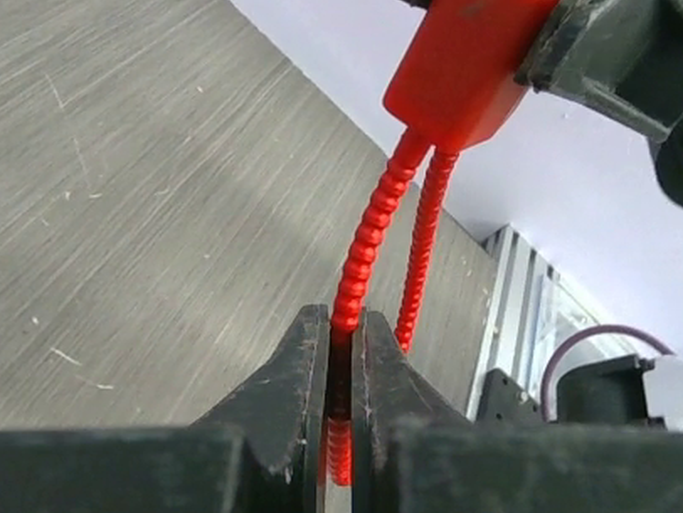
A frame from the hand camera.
Q: Depth reading at pixel (x=428, y=312)?
A: 573 mm
Q: Going by depth from the camera, is pixel (x=423, y=39) the nearer one relative to pixel (x=614, y=386)? (Y/N)
A: Y
Q: Say how far pixel (x=614, y=386) is from pixel (x=508, y=207).
A: 330 mm
Q: Find the distance between pixel (x=226, y=251) and pixel (x=428, y=312).
A: 198 mm
